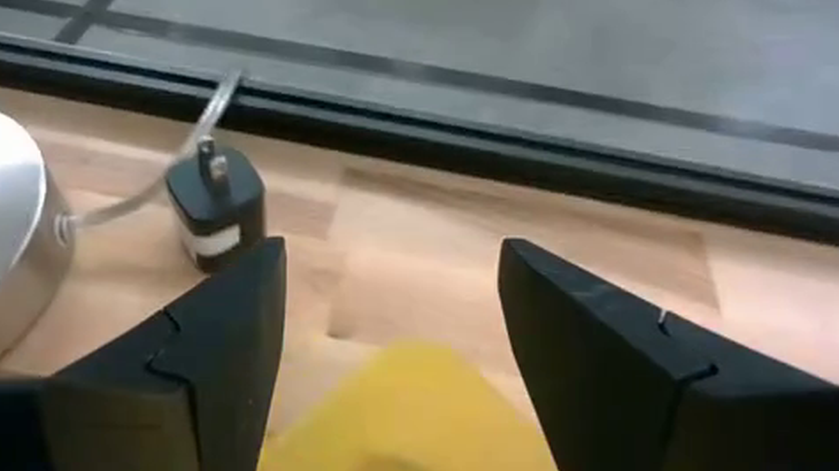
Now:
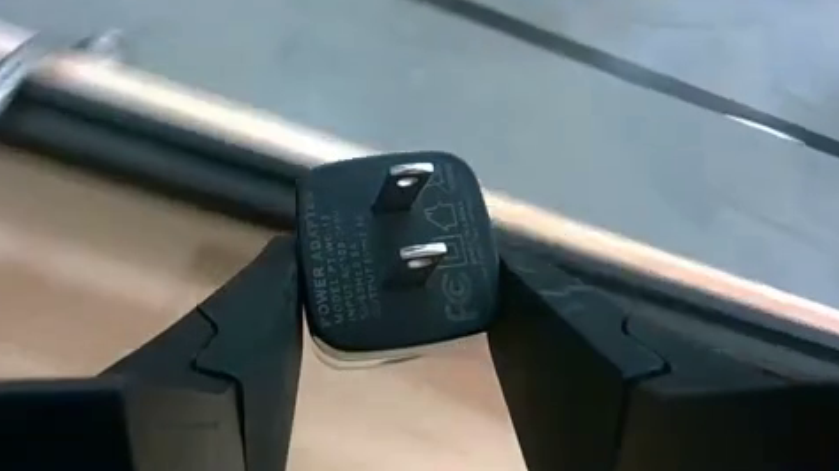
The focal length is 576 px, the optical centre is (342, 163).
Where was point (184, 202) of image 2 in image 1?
[336, 145]
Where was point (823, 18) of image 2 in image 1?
out of view
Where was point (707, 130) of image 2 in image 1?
[826, 170]
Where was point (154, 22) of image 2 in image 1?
hidden
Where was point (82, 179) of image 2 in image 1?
[273, 137]
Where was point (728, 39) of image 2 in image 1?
[826, 80]
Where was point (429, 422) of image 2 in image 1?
hidden
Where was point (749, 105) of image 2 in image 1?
out of view
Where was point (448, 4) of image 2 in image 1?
[523, 92]
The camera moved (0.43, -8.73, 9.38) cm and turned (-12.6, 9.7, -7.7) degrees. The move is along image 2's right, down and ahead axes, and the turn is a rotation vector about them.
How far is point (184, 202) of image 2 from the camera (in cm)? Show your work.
In image 1: (336, 145)
Lens distortion: small
Corrected for the turn = (336, 145) rotated by (12.6, -9.7, 7.7) degrees = (247, 6)
Shift in y = 6 - 202 = -196 px
Pixels from centre = 6 - 163 = -157 px
Depth = (focal length × move down - pixels from centre × move ahead) / shift = (576 × (-8.73) - (-157) × 9.38) / (-196) = (-5028.48 - (-1472.66)) / (-196) = -3555.82 / (-196) = 18.1 cm
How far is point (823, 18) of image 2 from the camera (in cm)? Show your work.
In image 1: out of view, so can't triangulate
Depth ≈ 214.0 cm
